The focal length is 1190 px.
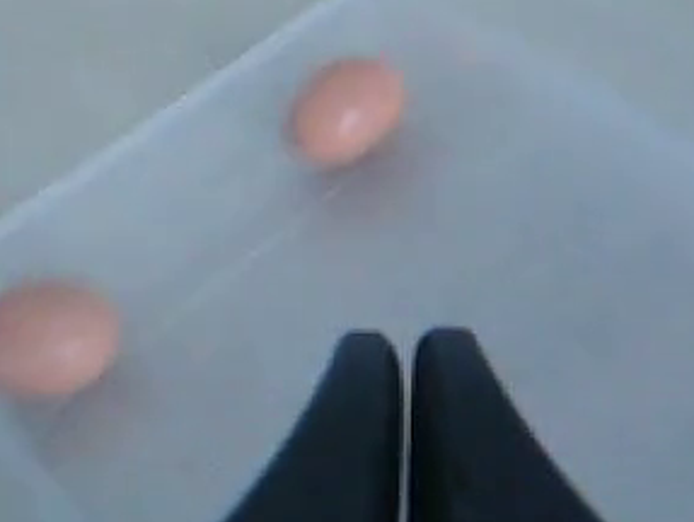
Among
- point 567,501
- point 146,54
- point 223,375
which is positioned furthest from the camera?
point 146,54

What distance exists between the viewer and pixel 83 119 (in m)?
0.603

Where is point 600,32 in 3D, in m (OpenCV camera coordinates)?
(0.123, -0.110, 0.564)

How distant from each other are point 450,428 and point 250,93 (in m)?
0.506

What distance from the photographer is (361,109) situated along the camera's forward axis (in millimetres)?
504

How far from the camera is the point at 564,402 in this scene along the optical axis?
1.458ft

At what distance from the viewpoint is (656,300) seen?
18.24 inches

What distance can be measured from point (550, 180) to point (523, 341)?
0.085 m

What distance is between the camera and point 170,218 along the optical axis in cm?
54.6

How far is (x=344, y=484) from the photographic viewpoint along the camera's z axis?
90 millimetres

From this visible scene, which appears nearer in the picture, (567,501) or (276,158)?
(567,501)

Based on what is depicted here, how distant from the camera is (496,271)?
48.8 centimetres

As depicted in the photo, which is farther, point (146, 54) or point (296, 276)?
point (146, 54)

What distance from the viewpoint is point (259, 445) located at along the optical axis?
1.511 ft

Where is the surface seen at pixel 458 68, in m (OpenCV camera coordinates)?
(0.054, -0.093, 0.570)

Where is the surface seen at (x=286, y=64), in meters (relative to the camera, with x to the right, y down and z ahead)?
(-0.031, -0.100, 0.600)

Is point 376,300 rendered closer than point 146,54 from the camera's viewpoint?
Yes

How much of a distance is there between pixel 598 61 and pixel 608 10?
3.7 centimetres

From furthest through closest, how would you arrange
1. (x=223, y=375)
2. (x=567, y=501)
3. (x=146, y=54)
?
(x=146, y=54), (x=223, y=375), (x=567, y=501)

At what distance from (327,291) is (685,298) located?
144mm

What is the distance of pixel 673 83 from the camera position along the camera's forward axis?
1.749 ft

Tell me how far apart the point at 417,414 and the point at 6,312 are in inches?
14.84

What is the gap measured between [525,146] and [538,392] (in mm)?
128
